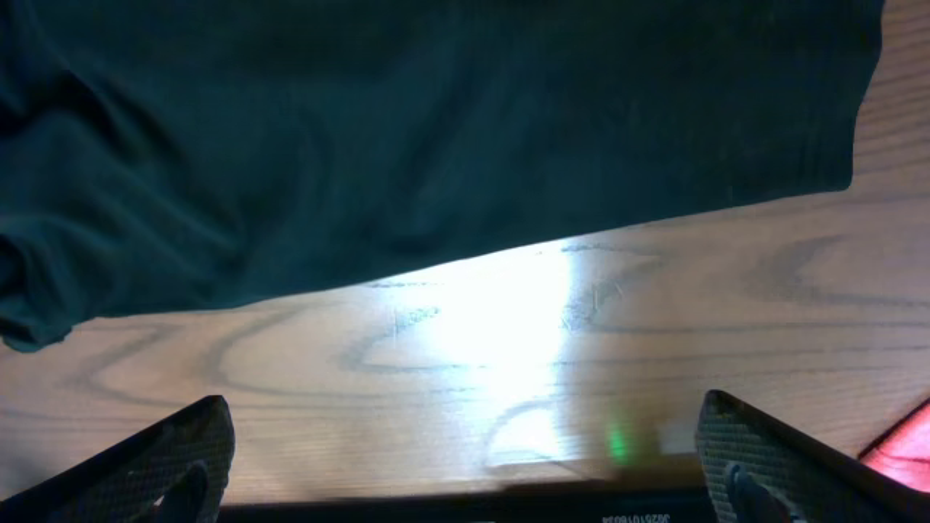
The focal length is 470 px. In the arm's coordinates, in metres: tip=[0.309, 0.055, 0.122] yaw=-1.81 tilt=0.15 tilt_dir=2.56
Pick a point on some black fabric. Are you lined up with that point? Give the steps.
Black fabric: pixel (266, 150)
Going straight down, the gripper lands at: (477, 180)
Offset right in the image ≈ -0.090 m
Offset up in the image ≈ 0.011 m
Image right, in the arm's axes = (cos(yaw), sin(yaw)) = (cos(-1.81), sin(-1.81)) = (-0.237, -0.972)
Image up, in the arm's axes = (-sin(yaw), cos(yaw)) = (0.972, -0.237)
Move = offset right × image right + offset up × image up = -0.090 × (-0.237, -0.972) + 0.011 × (0.972, -0.237) = (0.032, 0.085) m
Goal = tip + move = (0.309, 0.055) + (0.032, 0.085) = (0.341, 0.140) m
Distance to move = √(0.032² + 0.085²) = 0.091 m
Lined up (within 0.02 m)? 0.091 ≥ 0.02, so no
